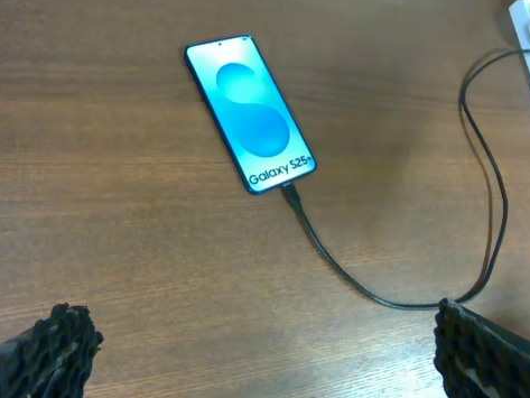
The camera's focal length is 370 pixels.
[request] How far forward until the jaws are level with the phone?
[A] 257 millimetres
[B] 370 millimetres
[reply] A
[request] Could you tell me how far to the left or right the phone is from the fingers? Answer in mm. No need to be exact.
[reply] left: 6 millimetres
